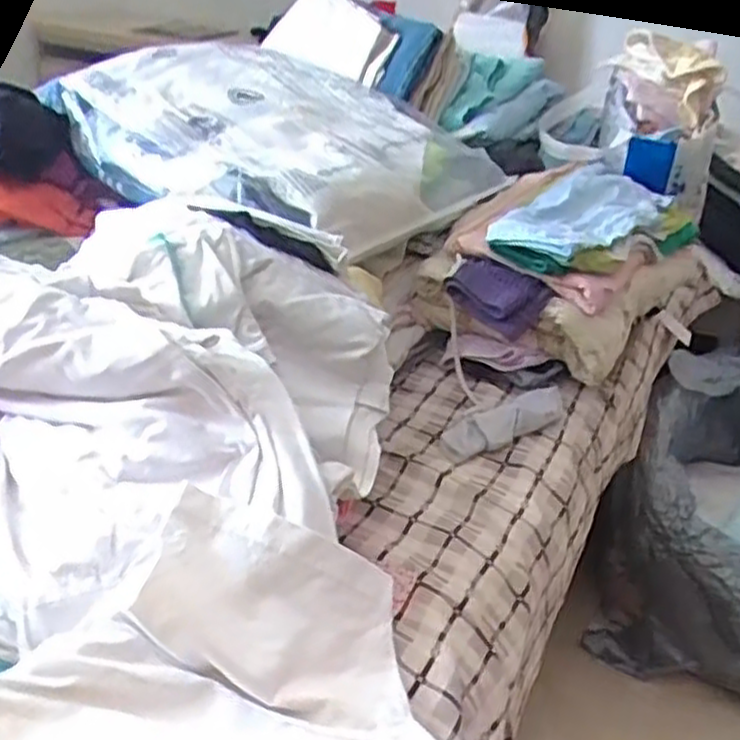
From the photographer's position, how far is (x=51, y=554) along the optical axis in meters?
0.526

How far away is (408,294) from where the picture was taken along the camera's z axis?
0.970m

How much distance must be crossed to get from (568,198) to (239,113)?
45.0 cm

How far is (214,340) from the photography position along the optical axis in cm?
60.9

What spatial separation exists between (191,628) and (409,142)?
2.314ft

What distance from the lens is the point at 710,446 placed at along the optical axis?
57.29 inches

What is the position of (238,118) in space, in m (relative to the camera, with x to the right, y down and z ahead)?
(-0.170, -0.325, 1.001)

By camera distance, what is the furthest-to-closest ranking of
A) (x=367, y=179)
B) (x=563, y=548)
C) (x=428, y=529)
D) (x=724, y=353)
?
(x=724, y=353) > (x=367, y=179) > (x=563, y=548) > (x=428, y=529)

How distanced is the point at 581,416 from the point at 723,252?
2.703ft

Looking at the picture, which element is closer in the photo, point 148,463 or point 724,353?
point 148,463

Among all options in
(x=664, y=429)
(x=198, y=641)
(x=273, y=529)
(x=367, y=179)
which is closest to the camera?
(x=198, y=641)

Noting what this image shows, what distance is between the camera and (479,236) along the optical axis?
2.929 feet

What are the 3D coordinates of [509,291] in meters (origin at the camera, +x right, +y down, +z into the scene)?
(0.161, -0.091, 0.897)

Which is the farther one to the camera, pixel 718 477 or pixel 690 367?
pixel 718 477

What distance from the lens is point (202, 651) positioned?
0.492m

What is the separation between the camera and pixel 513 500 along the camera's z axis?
0.755 meters

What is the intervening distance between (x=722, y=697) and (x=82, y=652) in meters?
1.083

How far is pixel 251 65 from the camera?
3.654 feet

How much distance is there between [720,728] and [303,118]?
1.097 metres

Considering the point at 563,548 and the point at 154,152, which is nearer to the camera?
the point at 563,548

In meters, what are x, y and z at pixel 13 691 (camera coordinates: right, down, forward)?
(-0.221, 0.199, 0.481)

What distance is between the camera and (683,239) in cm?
108.3

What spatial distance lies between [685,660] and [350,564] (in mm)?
885
